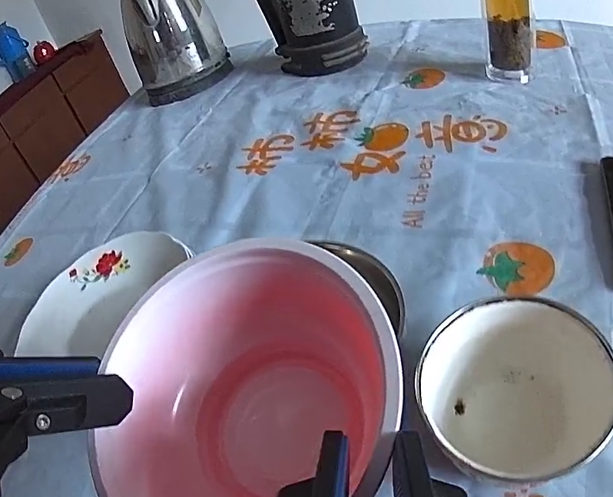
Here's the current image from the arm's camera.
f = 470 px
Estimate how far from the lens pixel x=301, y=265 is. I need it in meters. 0.161m
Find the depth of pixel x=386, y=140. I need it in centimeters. 47.8cm
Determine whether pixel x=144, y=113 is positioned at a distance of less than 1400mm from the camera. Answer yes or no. yes
